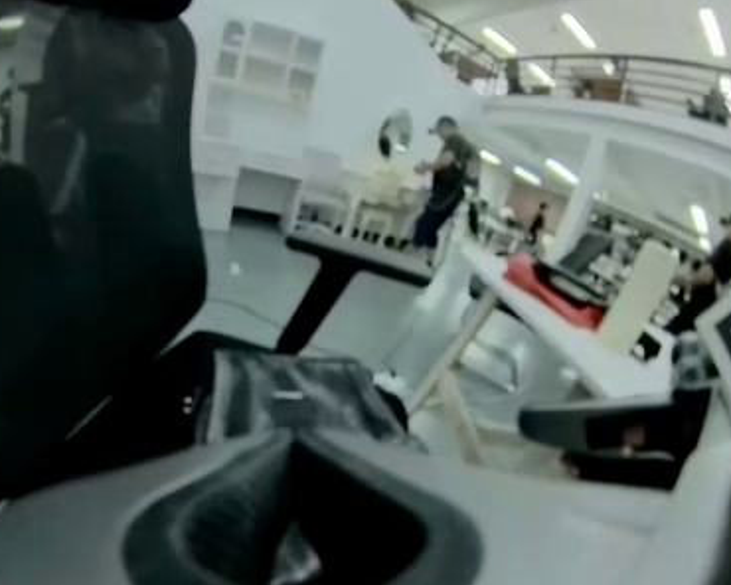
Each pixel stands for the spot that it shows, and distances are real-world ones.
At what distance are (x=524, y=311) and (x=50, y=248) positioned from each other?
1.991 feet

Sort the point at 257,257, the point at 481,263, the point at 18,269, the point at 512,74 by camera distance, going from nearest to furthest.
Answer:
the point at 18,269 < the point at 481,263 < the point at 257,257 < the point at 512,74

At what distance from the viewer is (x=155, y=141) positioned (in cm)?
30.6

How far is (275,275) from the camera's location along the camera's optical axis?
76.21 inches

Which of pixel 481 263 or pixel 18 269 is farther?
pixel 481 263

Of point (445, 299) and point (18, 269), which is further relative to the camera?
point (445, 299)

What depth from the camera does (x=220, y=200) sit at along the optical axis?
84.75 inches

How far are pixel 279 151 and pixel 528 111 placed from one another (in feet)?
14.25

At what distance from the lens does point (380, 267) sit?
469 millimetres

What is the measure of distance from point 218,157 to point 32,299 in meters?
2.18

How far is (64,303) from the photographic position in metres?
0.21

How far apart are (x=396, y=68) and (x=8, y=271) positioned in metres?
3.62

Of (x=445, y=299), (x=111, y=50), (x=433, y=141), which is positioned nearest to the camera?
(x=111, y=50)

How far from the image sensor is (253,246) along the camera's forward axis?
2.27 meters

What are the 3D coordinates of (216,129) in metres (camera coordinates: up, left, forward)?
(1.473, 1.258, 2.200)

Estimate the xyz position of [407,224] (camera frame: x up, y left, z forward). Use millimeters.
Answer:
(786, -508, 3490)

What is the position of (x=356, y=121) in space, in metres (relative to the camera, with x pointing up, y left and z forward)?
(1.759, 0.027, 2.849)

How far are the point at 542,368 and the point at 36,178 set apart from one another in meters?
2.71

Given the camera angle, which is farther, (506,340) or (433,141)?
(433,141)

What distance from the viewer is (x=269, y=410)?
1.075 ft

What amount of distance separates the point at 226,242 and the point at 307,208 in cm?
104.2

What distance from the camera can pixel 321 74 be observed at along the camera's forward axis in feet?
7.98

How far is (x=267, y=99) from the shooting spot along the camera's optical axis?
2.30 meters
